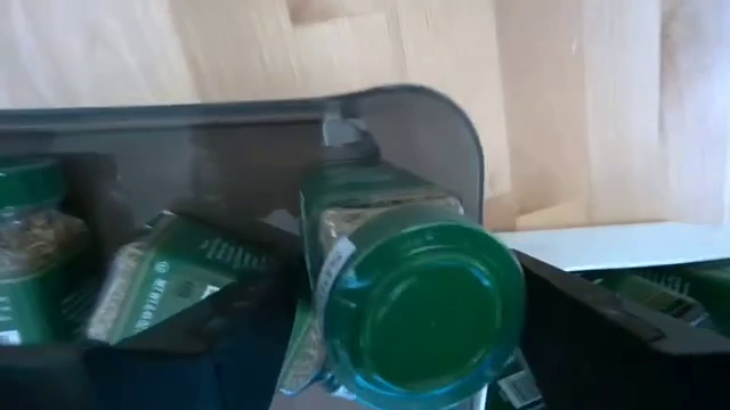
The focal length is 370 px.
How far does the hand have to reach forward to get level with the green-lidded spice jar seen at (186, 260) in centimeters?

Still 2.2 cm.

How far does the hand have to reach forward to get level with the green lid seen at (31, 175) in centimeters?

Still 3.5 cm.

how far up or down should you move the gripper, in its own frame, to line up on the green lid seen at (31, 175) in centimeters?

1.8 cm up.

